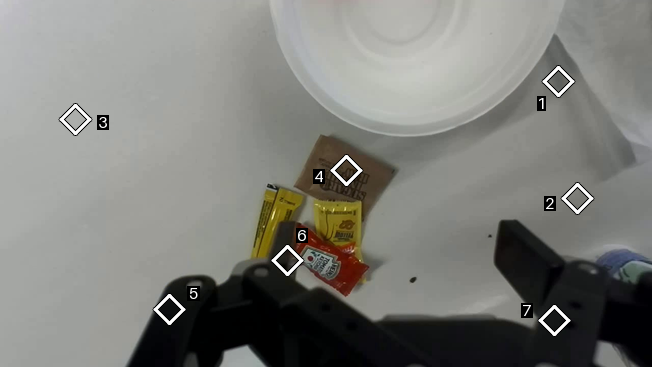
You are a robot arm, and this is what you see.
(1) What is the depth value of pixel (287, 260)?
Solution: around 5.0 inches
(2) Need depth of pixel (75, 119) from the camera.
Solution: around 11.1 inches
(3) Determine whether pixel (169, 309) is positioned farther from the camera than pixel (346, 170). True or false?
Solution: false
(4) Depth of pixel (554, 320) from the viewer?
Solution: around 3.4 inches
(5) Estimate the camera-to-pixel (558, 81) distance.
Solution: around 10.4 inches
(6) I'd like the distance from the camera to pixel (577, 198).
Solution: around 11.6 inches
